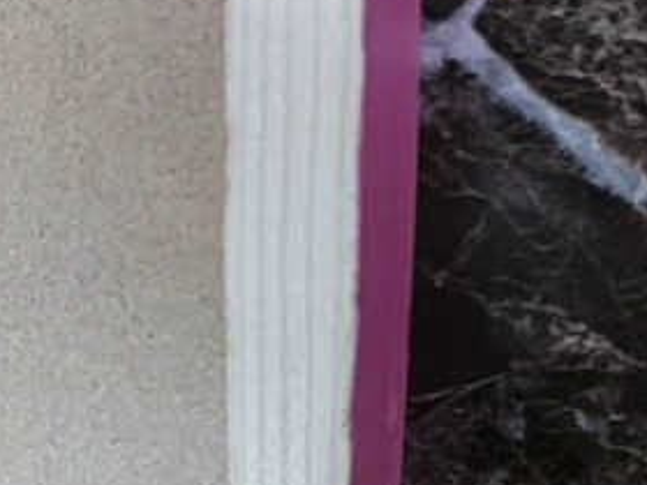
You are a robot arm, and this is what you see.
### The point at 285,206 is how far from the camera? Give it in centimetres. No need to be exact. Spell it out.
Seven centimetres.

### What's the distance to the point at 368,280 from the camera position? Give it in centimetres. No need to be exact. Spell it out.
Eight centimetres.

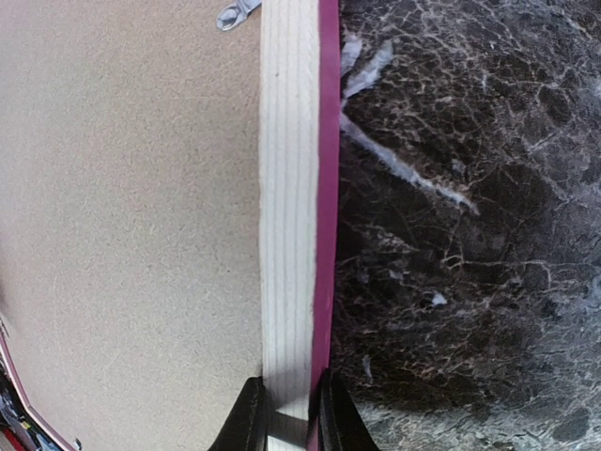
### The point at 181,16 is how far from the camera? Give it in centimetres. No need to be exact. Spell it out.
Eight centimetres.

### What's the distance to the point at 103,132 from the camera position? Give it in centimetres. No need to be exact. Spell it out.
Eleven centimetres.

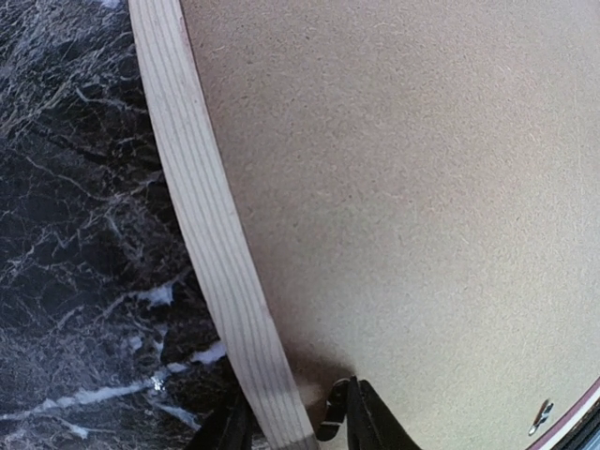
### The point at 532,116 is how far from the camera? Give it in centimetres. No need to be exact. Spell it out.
Eleven centimetres.

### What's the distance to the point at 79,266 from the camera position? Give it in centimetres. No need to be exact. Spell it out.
Nine centimetres.

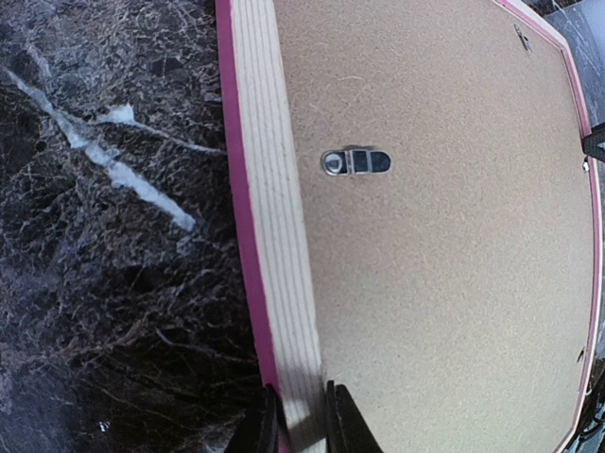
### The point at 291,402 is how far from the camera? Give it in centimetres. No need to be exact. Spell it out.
Eight centimetres.

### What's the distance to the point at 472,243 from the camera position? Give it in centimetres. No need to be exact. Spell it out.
Thirteen centimetres.

